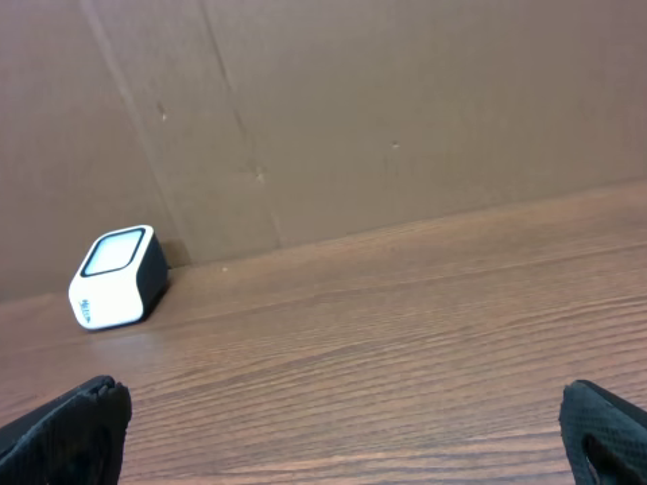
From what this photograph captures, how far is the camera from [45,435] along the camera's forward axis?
7.1 cm

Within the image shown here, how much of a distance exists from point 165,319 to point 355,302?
247 millimetres

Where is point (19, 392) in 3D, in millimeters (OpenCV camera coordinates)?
(-327, 162, 492)

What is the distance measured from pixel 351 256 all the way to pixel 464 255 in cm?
14.9

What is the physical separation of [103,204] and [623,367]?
67.4 cm

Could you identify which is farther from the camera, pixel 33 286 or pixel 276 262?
pixel 33 286

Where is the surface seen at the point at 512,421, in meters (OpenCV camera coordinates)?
(0.131, 0.124, 0.293)

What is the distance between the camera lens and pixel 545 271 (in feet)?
1.438

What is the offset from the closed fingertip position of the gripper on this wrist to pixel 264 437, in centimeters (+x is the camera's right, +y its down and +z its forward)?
(-5.1, 11.6, 24.6)

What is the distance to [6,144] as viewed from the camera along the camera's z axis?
0.646 m

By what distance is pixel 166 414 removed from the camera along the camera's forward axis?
1.303 ft

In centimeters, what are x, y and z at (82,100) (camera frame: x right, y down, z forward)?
(-32.0, -19.0, 60.4)

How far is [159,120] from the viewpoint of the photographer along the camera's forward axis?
1.986 ft

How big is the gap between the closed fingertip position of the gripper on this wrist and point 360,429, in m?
0.253

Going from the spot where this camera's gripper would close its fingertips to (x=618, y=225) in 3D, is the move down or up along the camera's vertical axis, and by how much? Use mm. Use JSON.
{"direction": "up", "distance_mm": 54}

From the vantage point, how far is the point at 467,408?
31.3cm

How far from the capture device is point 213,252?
688 millimetres

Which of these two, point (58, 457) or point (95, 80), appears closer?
point (58, 457)

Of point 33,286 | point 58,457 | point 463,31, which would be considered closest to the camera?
point 58,457

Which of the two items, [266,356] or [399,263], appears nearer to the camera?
[266,356]

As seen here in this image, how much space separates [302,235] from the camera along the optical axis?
0.660 m

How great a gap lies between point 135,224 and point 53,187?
12.6 cm

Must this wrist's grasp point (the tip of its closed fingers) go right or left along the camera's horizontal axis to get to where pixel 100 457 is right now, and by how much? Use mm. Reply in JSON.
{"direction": "left", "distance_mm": 48}

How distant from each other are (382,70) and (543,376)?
0.405 metres

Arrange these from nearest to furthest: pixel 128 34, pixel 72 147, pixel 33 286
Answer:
1. pixel 128 34
2. pixel 72 147
3. pixel 33 286

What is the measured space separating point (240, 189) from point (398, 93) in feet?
0.843

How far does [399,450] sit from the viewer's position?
0.977 ft
